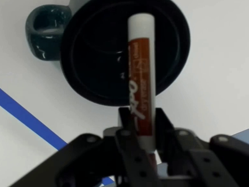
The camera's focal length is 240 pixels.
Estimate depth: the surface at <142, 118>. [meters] 0.154
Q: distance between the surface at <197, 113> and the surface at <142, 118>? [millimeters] 244
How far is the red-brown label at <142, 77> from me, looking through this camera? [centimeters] 15.4
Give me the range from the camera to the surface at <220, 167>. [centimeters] 9.8
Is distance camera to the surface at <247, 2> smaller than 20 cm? no
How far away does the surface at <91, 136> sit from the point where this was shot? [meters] 0.119
